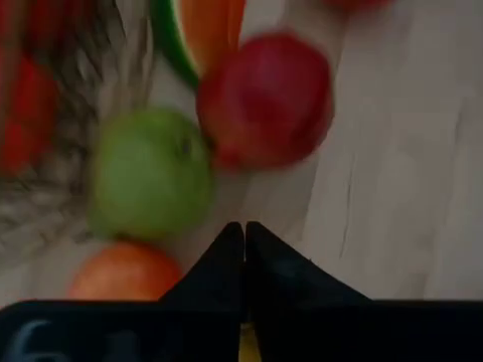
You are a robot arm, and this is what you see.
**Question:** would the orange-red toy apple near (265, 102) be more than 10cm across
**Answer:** No.

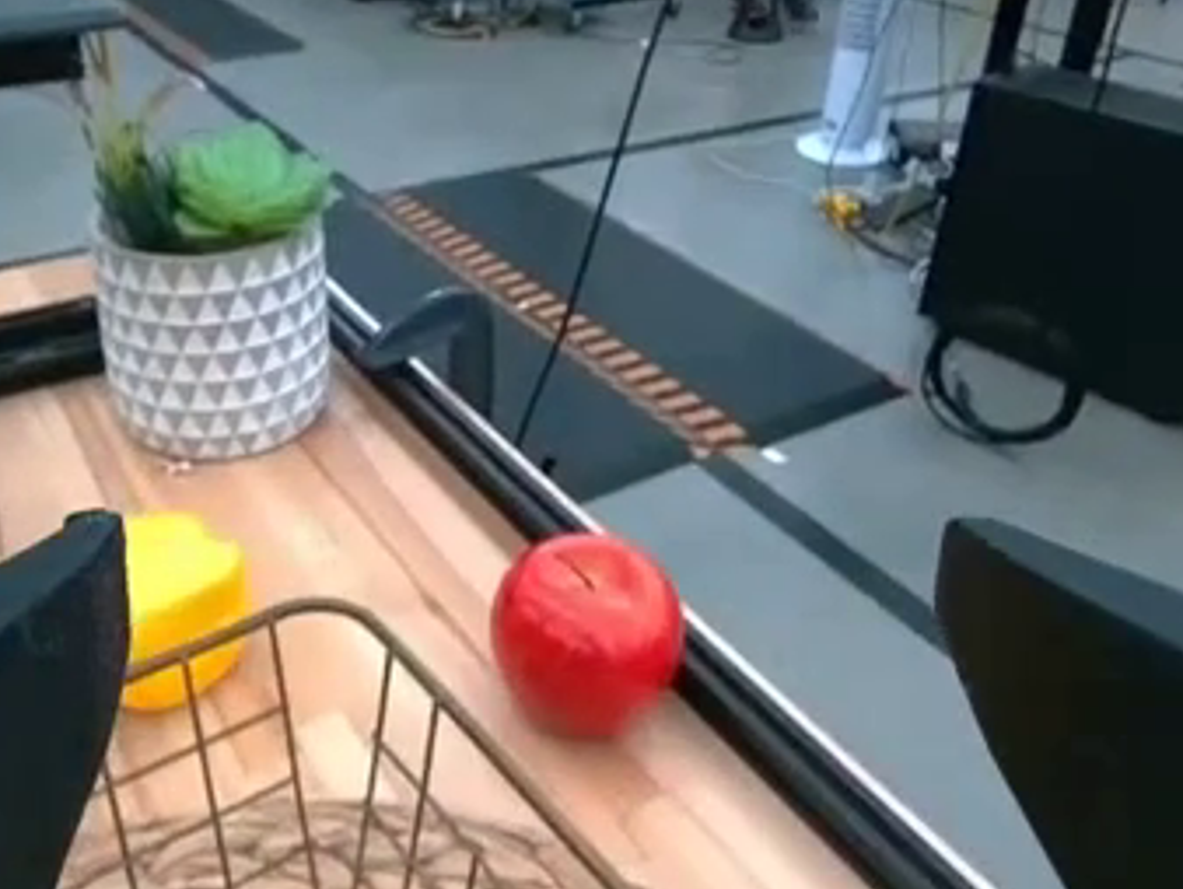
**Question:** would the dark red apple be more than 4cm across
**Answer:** Yes.

